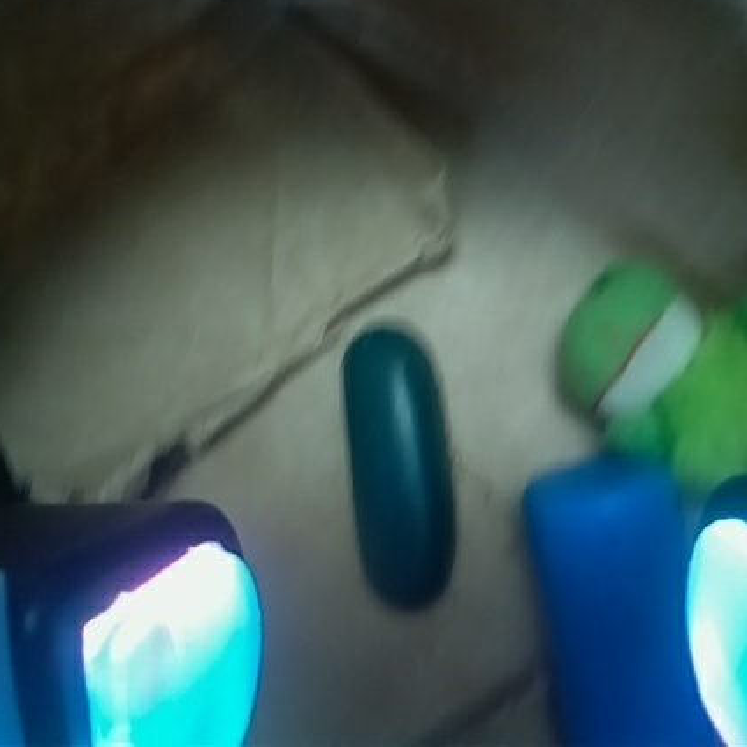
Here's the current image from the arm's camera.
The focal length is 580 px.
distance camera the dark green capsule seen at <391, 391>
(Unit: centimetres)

about 14.7 centimetres

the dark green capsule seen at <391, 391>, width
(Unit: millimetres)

about 25 millimetres

